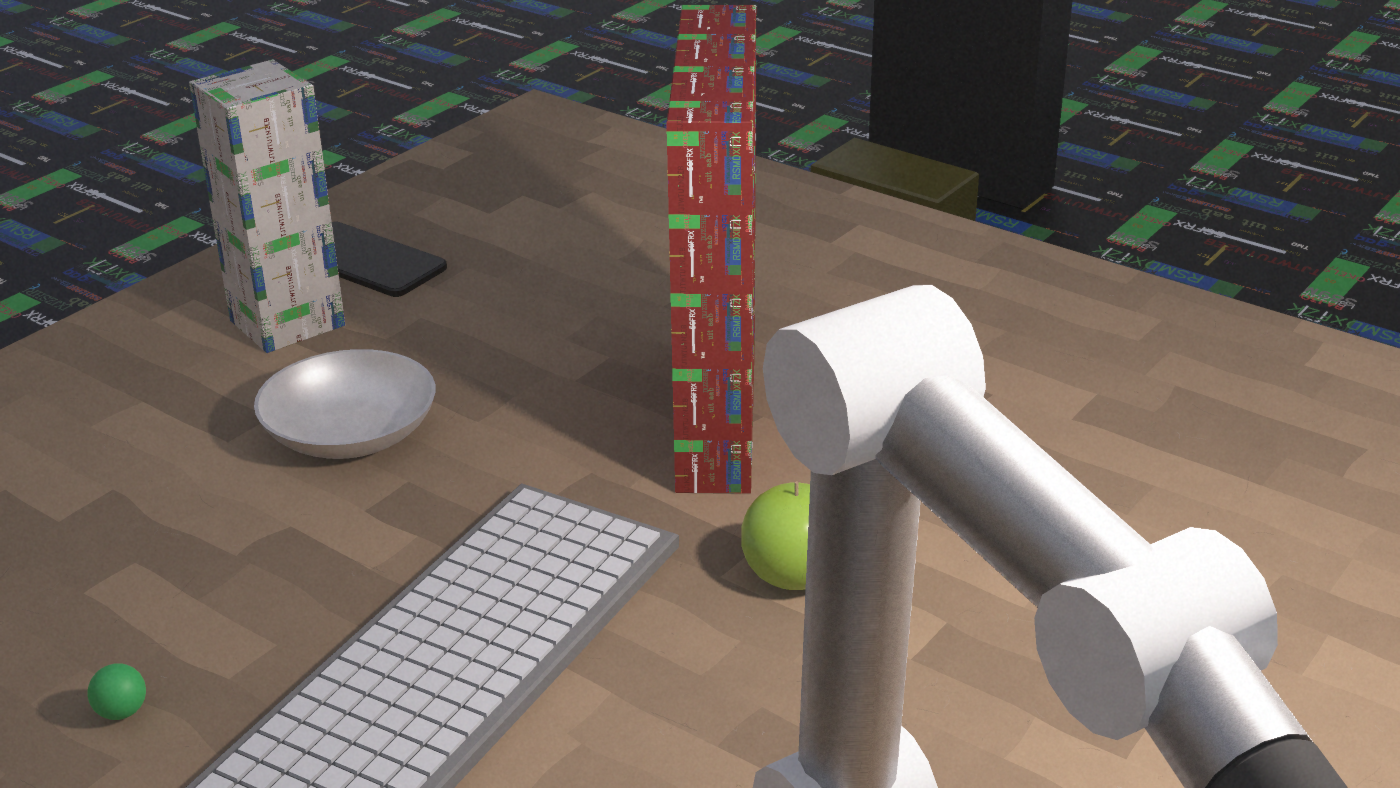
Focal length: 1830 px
<question>which of the bowl near x=345, y=402 and the box near x=713, y=246 does the camera see from farther away</question>
<answer>the bowl</answer>
<question>What's the distance from my viewpoint to the phone near x=382, y=261?</question>
<answer>1.60 m</answer>
<question>The surface at x=315, y=673 is how far from the phone near x=382, y=261?</question>
<answer>0.55 m</answer>
<question>Give the depth of the surface at x=1092, y=554 relative to the camera.</question>
<answer>0.70 m</answer>
<question>Work out how far the surface at x=193, y=145 is from the camera's viewpoint.</question>
<answer>3.75 m</answer>
